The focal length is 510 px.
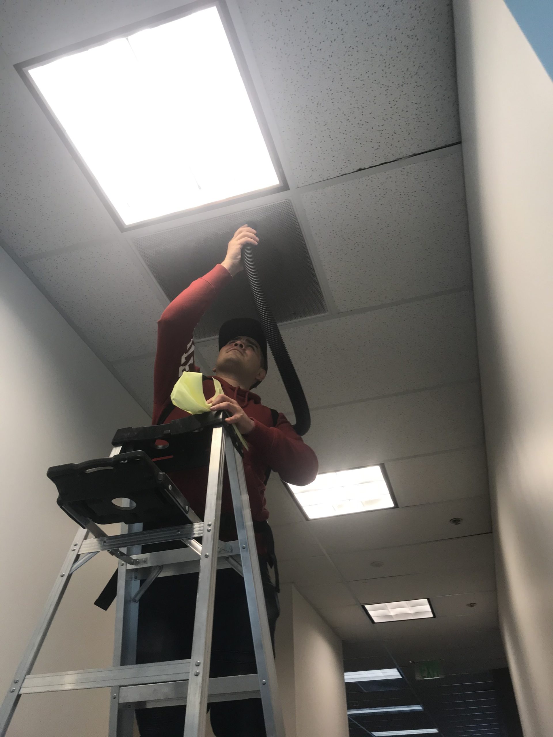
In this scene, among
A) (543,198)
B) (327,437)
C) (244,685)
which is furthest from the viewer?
(327,437)

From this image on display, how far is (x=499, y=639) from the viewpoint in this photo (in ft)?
17.5

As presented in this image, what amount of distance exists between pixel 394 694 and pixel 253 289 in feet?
24.4

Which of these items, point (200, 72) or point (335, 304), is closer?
point (200, 72)

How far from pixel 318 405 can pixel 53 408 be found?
130 centimetres

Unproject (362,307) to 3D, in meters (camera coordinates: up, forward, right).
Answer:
(0.27, 2.22, 0.38)

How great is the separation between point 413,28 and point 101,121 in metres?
1.01

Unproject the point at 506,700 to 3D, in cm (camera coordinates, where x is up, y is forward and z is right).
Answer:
(-398, 608, 276)

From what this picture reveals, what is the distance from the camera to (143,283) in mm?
2123

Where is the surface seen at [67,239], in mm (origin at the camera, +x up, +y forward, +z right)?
(500, 1966, -811)

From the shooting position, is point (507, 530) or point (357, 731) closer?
point (507, 530)

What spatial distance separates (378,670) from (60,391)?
5899 mm

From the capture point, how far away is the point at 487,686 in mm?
6707

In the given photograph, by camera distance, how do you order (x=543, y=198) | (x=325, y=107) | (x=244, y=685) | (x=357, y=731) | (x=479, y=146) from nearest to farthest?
(x=543, y=198) < (x=244, y=685) < (x=479, y=146) < (x=325, y=107) < (x=357, y=731)

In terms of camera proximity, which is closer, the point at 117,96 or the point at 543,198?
the point at 543,198

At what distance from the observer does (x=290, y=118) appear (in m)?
1.66

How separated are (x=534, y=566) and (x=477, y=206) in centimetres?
130

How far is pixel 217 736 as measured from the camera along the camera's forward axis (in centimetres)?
135

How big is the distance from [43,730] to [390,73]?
2406mm

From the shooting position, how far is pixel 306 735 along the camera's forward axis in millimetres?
3828

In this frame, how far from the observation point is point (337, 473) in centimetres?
319

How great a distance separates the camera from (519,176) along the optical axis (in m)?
0.99

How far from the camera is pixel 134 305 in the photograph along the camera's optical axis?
222cm
